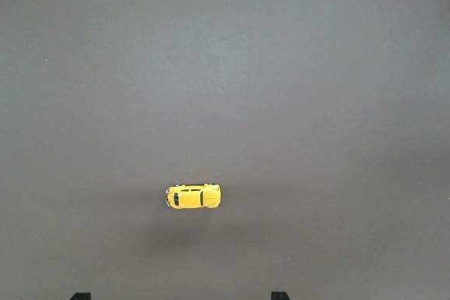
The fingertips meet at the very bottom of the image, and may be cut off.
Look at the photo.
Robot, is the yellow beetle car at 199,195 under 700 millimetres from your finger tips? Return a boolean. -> true
